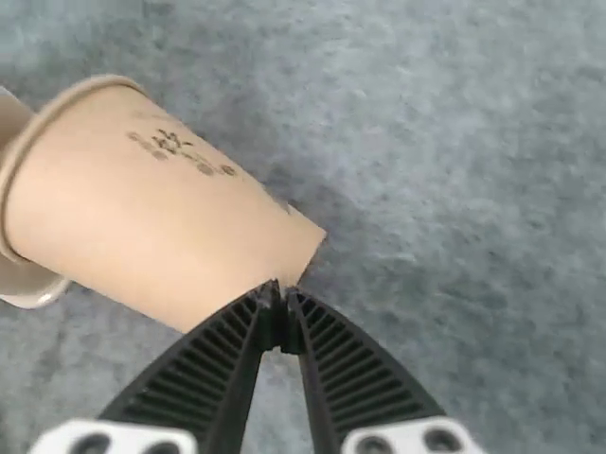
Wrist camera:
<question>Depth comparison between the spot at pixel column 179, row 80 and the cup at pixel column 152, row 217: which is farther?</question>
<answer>the spot at pixel column 179, row 80</answer>
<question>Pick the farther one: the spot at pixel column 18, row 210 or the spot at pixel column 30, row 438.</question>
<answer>the spot at pixel column 30, row 438</answer>
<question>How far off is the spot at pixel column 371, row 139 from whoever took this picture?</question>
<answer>195 mm</answer>
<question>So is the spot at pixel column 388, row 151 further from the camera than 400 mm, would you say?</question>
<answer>no</answer>
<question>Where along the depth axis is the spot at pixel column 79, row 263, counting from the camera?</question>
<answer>140 mm</answer>
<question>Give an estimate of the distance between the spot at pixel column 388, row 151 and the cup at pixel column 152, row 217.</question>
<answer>106 mm</answer>
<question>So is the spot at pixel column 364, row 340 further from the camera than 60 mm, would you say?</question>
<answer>yes</answer>
